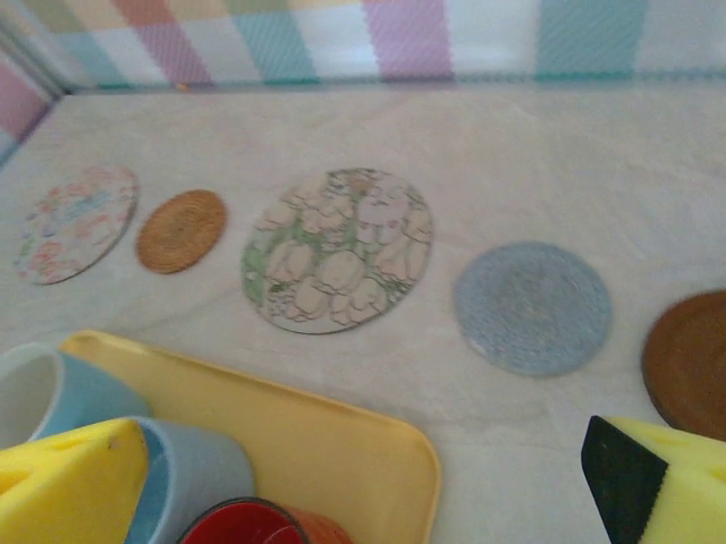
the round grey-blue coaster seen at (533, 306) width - 10.7 centimeters
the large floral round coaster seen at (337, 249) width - 18.3 centimeters
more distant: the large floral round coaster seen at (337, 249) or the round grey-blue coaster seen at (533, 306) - The large floral round coaster
